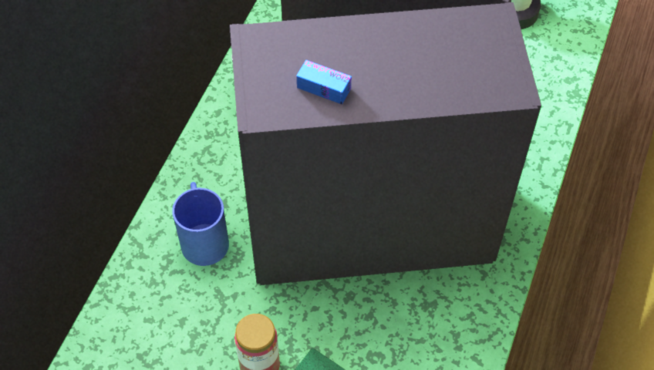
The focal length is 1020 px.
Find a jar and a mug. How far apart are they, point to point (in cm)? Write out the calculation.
Jar: at (257, 343), depth ~ 147.2 cm
Mug: at (199, 216), depth ~ 170.0 cm
Gap across the image ~ 20.8 cm
Depth gap = 170.0 - 147.2 = 22.8 cm
Total distance = sqrt(gap across the image**2 + depth gap**2) = sqrt(20.8**2 + 22.8**2) = 30.9 cm
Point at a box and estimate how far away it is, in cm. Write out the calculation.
Pixel: (324, 82)
Edge pixels: (299, 73), (349, 91)
Span in the image = sqrt((349 - 299)**2 + (91 - 73)**2) = 53 px
Real span ~ 6.9 cm
Depth = focal length * real span / span in the image = 1020 * 6.9 / 53 = 132.8 cm
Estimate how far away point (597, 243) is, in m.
2.504
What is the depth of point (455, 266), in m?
1.681
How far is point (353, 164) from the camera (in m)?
1.395
